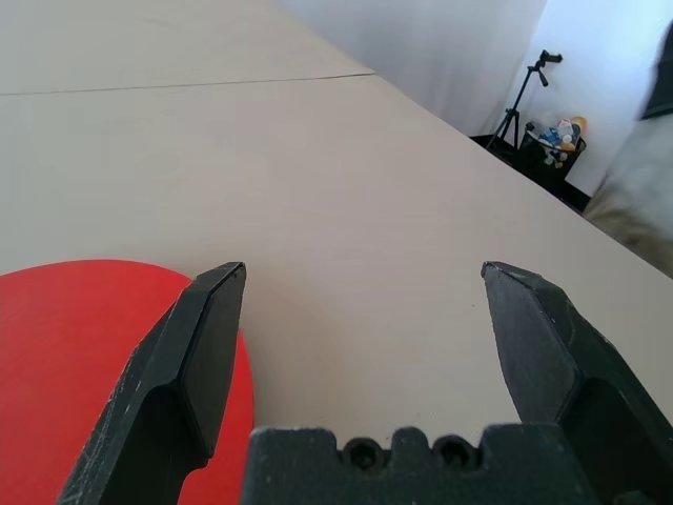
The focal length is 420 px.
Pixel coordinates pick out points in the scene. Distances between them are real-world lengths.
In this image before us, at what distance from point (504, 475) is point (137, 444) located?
5.6 cm

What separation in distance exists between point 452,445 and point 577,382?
0.098 feet

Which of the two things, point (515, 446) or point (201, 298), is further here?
point (201, 298)

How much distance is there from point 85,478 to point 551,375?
0.084 meters

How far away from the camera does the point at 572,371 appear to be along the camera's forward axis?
0.247ft

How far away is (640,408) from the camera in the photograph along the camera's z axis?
68 mm

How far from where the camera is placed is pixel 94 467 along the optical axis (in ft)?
0.202

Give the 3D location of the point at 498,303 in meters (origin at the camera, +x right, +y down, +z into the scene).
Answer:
(0.046, 0.014, 0.112)

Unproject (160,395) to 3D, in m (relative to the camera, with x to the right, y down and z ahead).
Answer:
(-0.030, 0.025, 0.073)

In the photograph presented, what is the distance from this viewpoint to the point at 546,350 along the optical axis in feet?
0.280

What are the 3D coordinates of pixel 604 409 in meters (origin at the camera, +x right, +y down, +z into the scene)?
(0.049, 0.028, 0.073)

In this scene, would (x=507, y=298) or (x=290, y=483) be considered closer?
(x=290, y=483)

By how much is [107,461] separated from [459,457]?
0.053 metres

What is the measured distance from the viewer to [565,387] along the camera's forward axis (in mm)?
77

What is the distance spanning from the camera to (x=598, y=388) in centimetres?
7.3

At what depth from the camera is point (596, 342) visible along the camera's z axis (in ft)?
0.263

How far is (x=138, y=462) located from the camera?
0.067 meters

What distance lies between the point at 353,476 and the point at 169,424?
3.8 centimetres

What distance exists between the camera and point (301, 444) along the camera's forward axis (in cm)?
6.1

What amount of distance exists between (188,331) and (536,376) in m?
0.074
